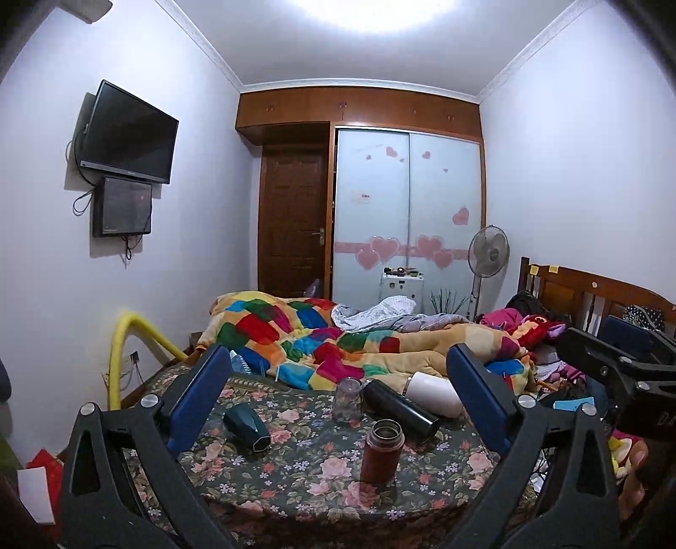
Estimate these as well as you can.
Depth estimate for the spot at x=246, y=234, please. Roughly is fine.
296cm.
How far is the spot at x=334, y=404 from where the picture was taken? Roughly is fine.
52cm.
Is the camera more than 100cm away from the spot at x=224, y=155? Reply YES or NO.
YES.
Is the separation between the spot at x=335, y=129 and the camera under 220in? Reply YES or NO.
YES.
